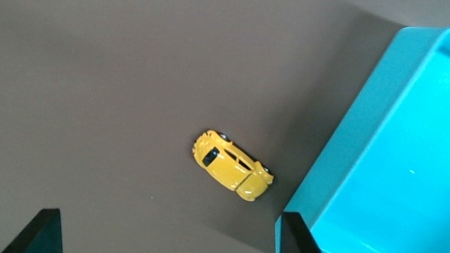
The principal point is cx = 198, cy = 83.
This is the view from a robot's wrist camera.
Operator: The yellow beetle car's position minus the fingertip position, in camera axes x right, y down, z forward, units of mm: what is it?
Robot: [45, 35, 279]
